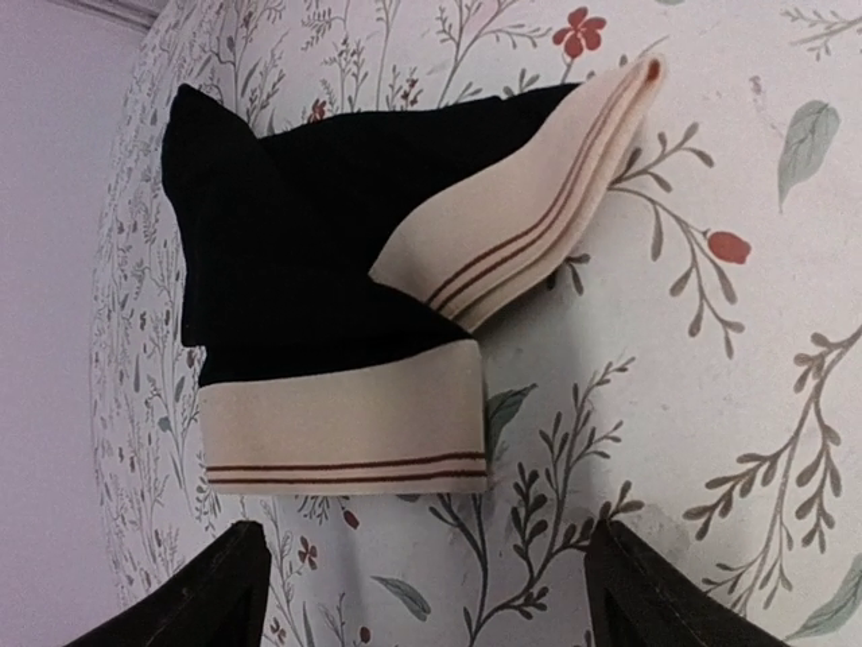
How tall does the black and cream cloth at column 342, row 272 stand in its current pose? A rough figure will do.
Its top is 2 in up.
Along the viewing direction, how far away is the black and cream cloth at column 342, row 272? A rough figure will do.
5 in from the camera.
